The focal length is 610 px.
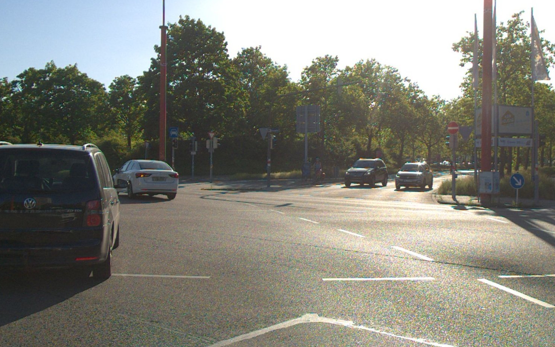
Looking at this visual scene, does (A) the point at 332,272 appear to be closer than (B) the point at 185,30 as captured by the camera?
Yes

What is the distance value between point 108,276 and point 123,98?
53465 mm

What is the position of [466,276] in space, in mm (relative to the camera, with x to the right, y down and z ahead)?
(2335, 1219, 7456)

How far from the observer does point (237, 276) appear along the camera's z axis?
7558 millimetres

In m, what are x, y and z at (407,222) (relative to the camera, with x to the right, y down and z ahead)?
(3.10, 1.12, 14.35)

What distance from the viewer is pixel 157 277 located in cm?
756

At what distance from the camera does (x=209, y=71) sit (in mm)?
55927

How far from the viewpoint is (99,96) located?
60469mm

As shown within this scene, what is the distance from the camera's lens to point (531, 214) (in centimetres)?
1765

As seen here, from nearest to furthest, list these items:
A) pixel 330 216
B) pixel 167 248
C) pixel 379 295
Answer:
1. pixel 379 295
2. pixel 167 248
3. pixel 330 216

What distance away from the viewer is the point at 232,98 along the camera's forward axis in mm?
55478

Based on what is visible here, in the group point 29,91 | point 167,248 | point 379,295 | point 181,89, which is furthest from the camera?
point 29,91

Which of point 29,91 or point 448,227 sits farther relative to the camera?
point 29,91

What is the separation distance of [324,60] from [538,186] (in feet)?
108

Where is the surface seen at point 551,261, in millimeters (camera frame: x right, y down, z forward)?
(3968, 1219, 8635)

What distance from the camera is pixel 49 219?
6473mm

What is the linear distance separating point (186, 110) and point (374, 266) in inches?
2109

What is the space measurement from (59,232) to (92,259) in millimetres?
435

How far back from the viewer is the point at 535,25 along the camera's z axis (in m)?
33.7

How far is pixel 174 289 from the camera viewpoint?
22.7 ft

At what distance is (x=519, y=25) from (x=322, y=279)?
36703 mm

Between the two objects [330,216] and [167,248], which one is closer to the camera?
[167,248]

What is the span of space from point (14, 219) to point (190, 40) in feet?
167
